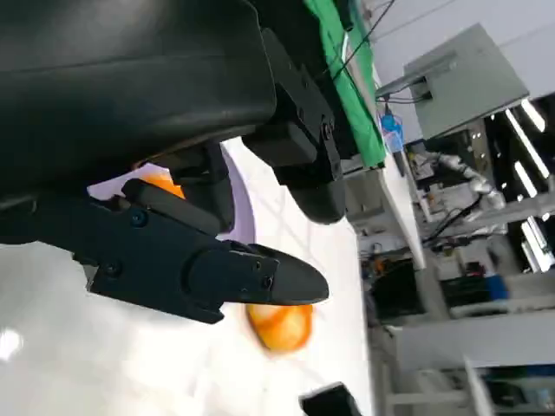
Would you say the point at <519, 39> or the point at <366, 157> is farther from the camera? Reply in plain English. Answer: Ranking the point at <519, 39> and the point at <366, 157> by depth, the farther comes out as the point at <519, 39>.
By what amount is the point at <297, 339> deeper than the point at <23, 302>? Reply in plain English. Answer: From the viewpoint, the point at <297, 339> is farther than the point at <23, 302> by approximately 7.1 inches.
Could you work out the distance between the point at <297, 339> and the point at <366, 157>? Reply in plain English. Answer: Going straight from the point at <297, 339> to the point at <366, 157> covers 30.3 inches.
